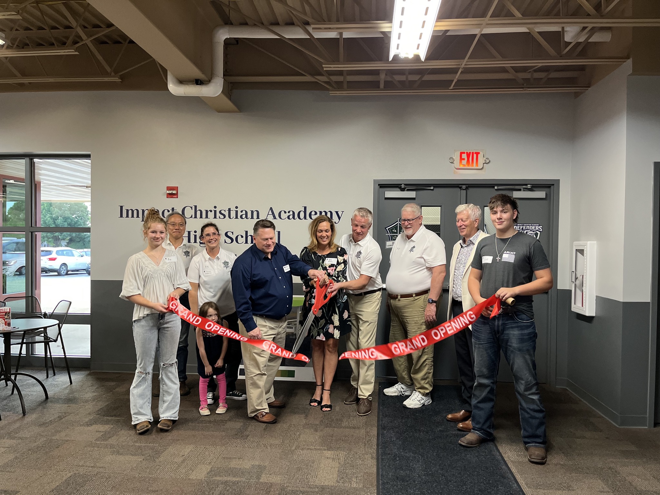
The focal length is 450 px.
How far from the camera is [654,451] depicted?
129 inches

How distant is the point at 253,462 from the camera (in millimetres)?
3014

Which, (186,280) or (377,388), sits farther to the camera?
(377,388)

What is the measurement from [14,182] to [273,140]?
324cm

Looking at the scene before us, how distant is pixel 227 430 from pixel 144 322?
3.48ft

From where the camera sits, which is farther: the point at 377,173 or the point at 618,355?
the point at 377,173

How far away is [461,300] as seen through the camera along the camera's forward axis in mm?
3889

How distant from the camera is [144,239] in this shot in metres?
5.12

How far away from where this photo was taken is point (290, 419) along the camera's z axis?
3.78 m

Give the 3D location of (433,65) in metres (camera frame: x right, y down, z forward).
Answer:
(0.96, -1.69, 4.19)

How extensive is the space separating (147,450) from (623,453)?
11.1ft

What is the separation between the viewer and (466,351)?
402cm

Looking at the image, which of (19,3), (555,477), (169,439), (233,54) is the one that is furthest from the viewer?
(233,54)

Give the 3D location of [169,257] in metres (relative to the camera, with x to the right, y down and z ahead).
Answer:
(-1.26, 0.08, 3.53)

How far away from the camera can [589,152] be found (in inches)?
174

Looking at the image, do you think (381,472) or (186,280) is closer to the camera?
(381,472)

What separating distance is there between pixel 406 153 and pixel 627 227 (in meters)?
2.21

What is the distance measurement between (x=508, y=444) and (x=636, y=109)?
295 centimetres

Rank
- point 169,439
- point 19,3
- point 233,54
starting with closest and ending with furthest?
1. point 169,439
2. point 19,3
3. point 233,54

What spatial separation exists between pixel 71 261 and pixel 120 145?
156cm

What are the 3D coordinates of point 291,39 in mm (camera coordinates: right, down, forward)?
(-420, -2266, 4922)

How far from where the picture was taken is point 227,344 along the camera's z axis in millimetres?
3916

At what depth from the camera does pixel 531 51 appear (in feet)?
15.8
